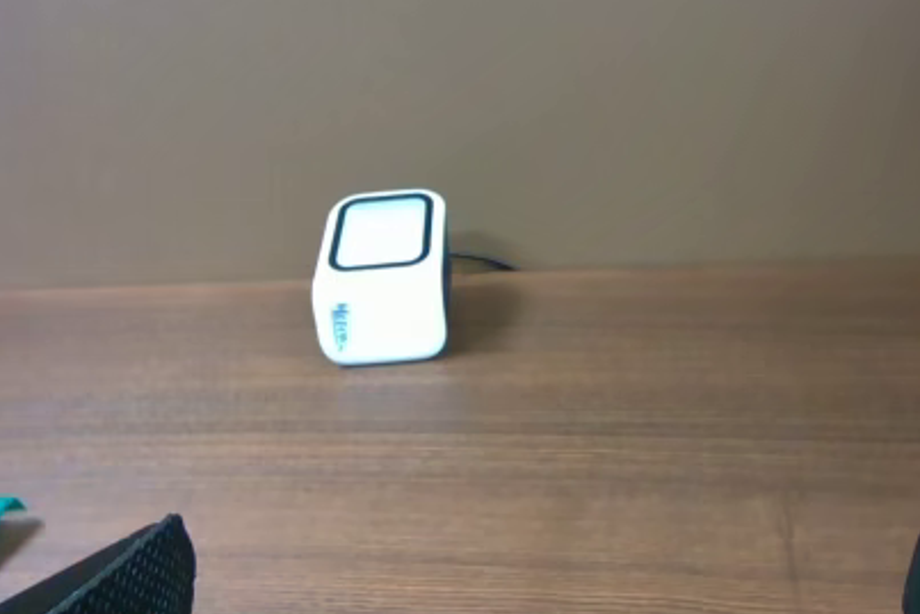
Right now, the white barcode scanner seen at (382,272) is 43.1 cm from the gripper tips.
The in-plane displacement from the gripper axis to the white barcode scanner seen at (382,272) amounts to 11.8 cm left and 12.9 cm down.
